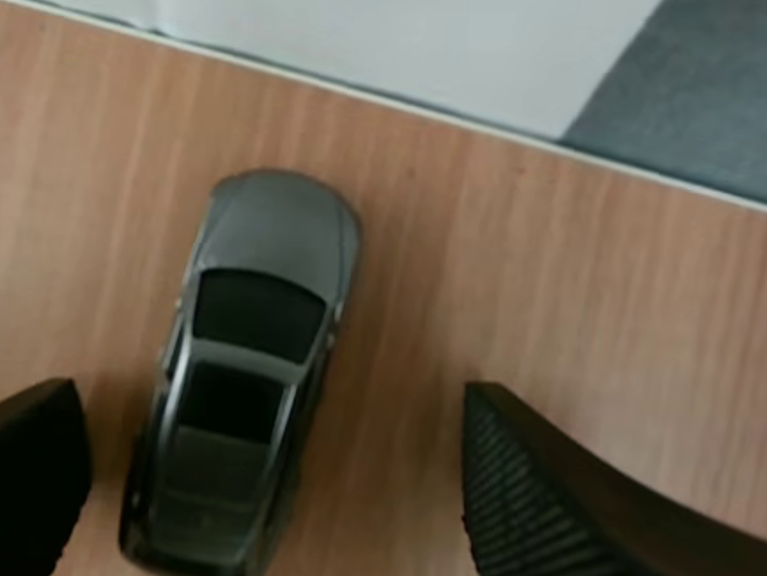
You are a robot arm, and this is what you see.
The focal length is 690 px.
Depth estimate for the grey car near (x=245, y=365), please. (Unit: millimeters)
Approx. 99 millimeters
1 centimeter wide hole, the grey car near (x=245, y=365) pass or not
No
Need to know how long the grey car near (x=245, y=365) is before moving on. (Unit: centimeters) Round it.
Approx. 6 centimeters
